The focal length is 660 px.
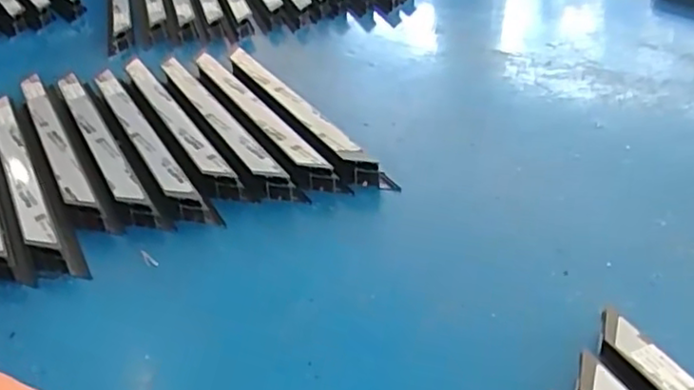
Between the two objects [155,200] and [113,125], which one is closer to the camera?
[155,200]

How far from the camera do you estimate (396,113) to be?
1242 mm

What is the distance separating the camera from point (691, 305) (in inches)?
31.74

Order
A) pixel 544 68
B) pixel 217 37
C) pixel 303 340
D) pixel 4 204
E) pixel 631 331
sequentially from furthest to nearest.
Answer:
1. pixel 217 37
2. pixel 544 68
3. pixel 4 204
4. pixel 303 340
5. pixel 631 331

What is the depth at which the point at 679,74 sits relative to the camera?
127.8 cm

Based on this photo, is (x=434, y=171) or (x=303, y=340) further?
(x=434, y=171)

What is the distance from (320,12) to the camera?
161.2cm

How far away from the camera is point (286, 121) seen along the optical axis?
1106 mm

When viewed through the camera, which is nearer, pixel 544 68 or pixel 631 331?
pixel 631 331

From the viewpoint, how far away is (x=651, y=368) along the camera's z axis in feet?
2.159

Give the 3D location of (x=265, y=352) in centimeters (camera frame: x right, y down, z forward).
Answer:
(-10.1, 19.4, 81.1)

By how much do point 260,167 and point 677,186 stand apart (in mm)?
622

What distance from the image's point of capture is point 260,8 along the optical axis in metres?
1.597

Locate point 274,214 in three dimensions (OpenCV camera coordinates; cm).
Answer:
(-10.9, 2.9, 98.1)

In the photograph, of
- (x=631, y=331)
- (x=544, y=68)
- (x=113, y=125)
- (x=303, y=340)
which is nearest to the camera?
(x=631, y=331)

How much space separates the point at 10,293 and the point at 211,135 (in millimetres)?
387

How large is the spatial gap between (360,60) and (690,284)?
832mm

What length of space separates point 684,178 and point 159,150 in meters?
0.811

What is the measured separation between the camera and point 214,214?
95.5cm

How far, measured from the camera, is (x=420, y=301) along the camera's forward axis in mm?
847

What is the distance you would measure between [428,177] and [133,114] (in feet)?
1.718

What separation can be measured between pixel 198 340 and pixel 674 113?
0.891 meters

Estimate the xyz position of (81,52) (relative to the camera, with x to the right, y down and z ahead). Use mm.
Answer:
(-688, -368, 1693)
